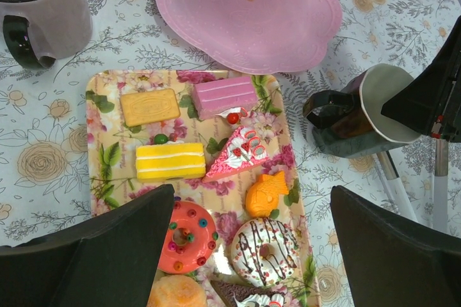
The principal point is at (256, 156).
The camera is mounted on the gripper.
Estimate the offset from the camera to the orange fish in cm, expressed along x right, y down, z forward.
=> [1.4, 3.4, 30.4]
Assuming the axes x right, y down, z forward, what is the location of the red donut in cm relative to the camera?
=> [-6.3, 8.5, 25.2]
